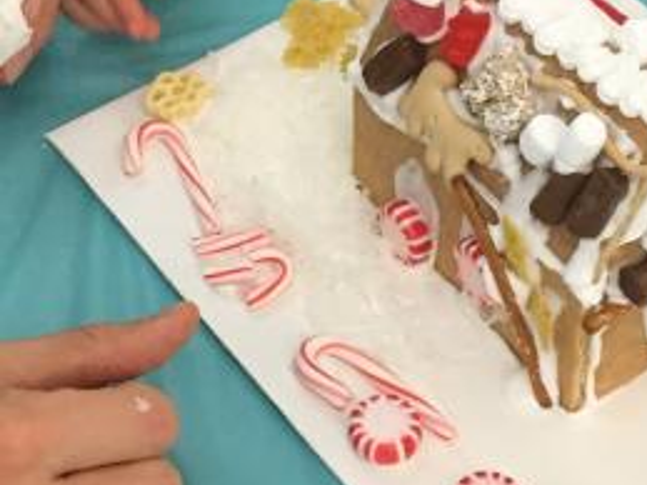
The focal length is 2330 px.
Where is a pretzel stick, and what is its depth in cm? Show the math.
Position in the image: (505, 291)
Edge pixels: (460, 176), (548, 406)
Size in the image = √((548 - 460)² + (406 - 176)²) = 246 px
Actual size ≈ 8.0 cm
Distance = focal length × actual size / size in the image = 2330 × 8.0 / 246 = 75.8 cm
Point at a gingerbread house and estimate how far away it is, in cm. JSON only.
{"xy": [543, 161], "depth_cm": 71.4}
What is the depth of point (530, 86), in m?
0.72
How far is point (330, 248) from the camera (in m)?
0.81
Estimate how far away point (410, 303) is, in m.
0.80
